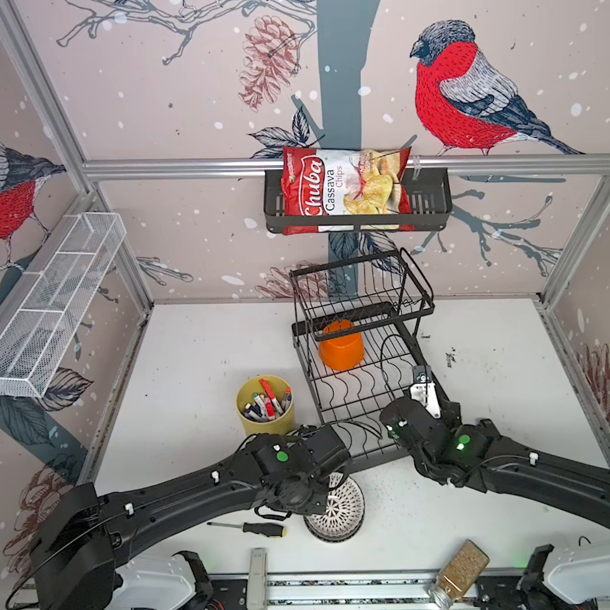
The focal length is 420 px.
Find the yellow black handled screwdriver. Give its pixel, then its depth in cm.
(269, 529), 81.6 cm
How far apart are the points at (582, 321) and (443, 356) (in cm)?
38.4
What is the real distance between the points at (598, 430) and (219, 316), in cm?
101.6
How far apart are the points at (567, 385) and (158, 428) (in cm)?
100.2
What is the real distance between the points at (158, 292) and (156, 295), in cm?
1.6
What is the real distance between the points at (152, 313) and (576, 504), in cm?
112.2
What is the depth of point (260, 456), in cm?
55.7
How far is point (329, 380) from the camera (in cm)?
104.1
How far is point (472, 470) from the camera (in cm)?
55.2
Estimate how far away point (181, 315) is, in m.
1.228
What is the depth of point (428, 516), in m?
0.858
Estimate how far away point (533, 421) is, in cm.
97.8
